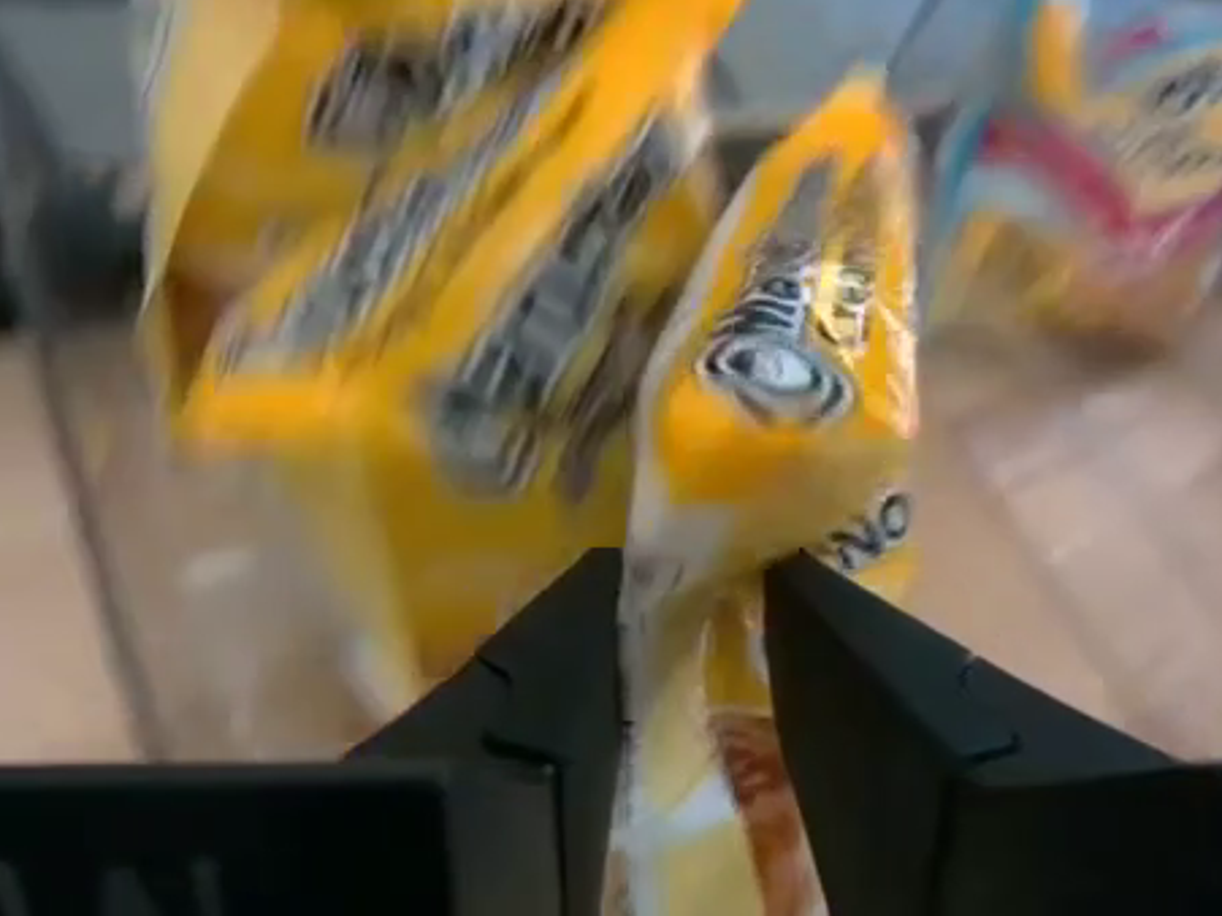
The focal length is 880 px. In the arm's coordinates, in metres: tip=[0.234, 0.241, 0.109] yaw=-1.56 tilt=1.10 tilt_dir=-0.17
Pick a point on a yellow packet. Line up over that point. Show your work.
Yellow packet: pixel (781, 372)
Going straight down, the gripper lands at: (693, 590)
Offset right in the image ≈ -0.002 m
Offset up in the image ≈ 0.008 m
Image right, in the arm's axes = (cos(yaw), sin(yaw)) = (cos(-1.56), sin(-1.56)) = (0.011, -1.000)
Image up, in the arm's axes = (-sin(yaw), cos(yaw)) = (1.000, 0.011)
Move = offset right × image right + offset up × image up = -0.002 × (0.011, -1.000) + 0.008 × (1.000, 0.011) = (0.008, 0.002) m
New position = tip + move = (0.234, 0.241) + (0.008, 0.002) = (0.242, 0.243) m
Length of the move = √(0.008² + 0.002²) = 0.008 m
Already lined up (within 0.02 m)? 0.008 < 0.02, so yes
